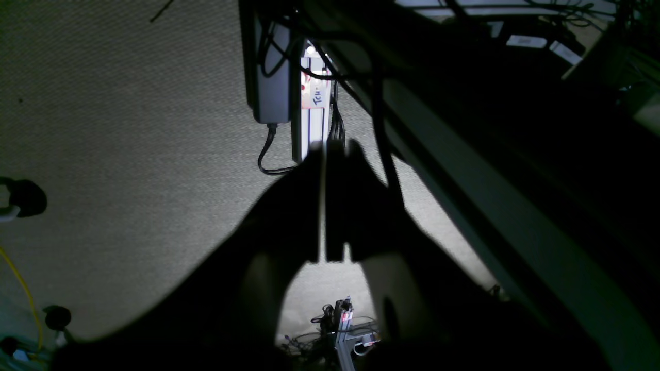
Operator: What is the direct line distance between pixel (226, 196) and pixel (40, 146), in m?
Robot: 0.390m
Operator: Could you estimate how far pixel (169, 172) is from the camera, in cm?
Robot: 68.5cm
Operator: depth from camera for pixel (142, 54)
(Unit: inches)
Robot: 20.5in
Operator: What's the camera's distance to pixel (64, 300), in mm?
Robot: 893mm
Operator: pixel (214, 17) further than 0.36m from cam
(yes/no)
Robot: Yes
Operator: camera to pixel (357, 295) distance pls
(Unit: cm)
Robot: 131.0cm
